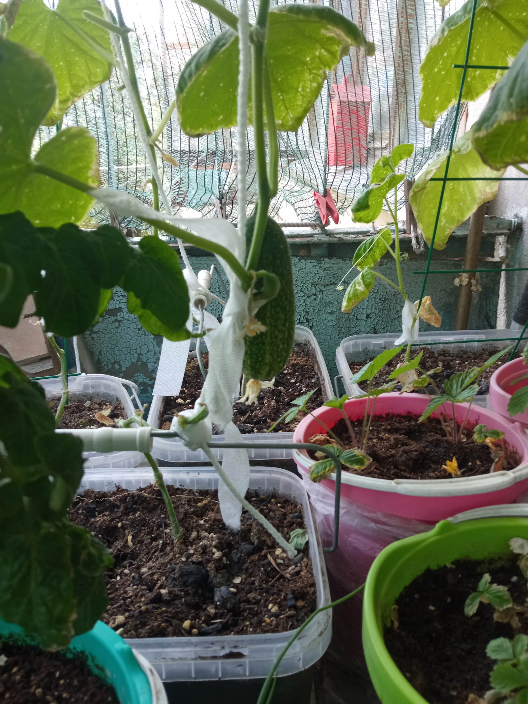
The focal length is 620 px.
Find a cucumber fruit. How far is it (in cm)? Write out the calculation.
Location: (273, 310)
Endpoints: (269, 378), (276, 223)
Apparent size = sqrt((276 - 269)^2 + (378 - 223)^2) = 155 px
Real size: about 13.0 cm
Depth = focal length * real size / apparent size = 620 * 13.0 / 155 = 52.0 cm
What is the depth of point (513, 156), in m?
0.547
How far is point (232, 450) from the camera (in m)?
0.601
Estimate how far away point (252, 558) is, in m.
0.733
